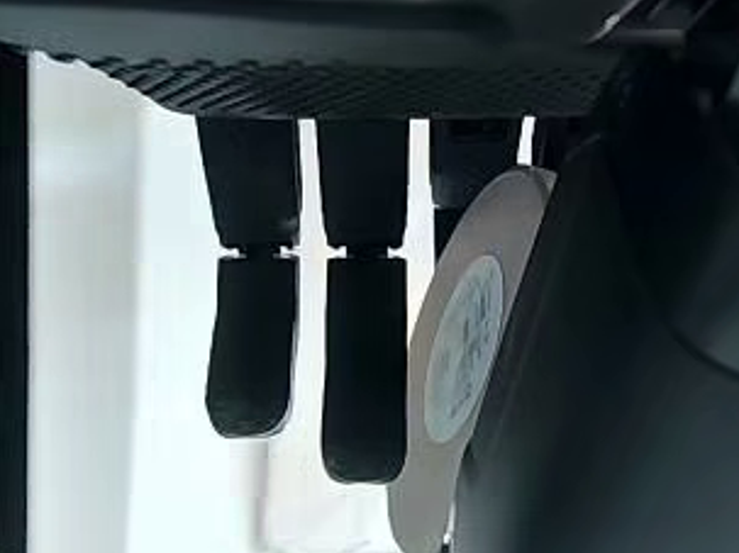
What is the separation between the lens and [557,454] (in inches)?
2.73

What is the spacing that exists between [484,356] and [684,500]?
60 mm

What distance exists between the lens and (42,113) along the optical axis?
30.0 centimetres

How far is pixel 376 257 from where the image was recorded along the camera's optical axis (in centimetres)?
15.9

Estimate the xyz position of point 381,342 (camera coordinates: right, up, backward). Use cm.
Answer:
(0.3, -1.4, -15.5)

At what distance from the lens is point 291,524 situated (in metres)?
0.639

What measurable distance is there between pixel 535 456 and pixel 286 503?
59.4cm

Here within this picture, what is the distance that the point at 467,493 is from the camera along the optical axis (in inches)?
3.32

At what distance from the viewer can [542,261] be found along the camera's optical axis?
7.1 centimetres

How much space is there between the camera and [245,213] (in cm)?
15.1

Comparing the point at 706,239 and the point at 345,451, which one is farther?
the point at 345,451

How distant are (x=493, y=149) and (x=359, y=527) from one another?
1.824ft

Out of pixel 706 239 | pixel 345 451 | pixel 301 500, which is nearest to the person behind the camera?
pixel 706 239

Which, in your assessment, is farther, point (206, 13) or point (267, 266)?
point (267, 266)

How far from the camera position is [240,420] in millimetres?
146

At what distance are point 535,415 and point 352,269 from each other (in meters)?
0.091

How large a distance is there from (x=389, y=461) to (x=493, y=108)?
7.7 cm

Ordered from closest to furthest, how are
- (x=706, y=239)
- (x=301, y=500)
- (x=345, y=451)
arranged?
1. (x=706, y=239)
2. (x=345, y=451)
3. (x=301, y=500)

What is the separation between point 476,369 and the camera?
12.5cm

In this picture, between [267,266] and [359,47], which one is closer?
[359,47]

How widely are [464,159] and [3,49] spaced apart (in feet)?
0.805

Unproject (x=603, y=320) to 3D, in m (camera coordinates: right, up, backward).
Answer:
(0.020, -0.004, -0.062)

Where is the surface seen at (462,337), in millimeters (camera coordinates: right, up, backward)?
(17, -11, -134)
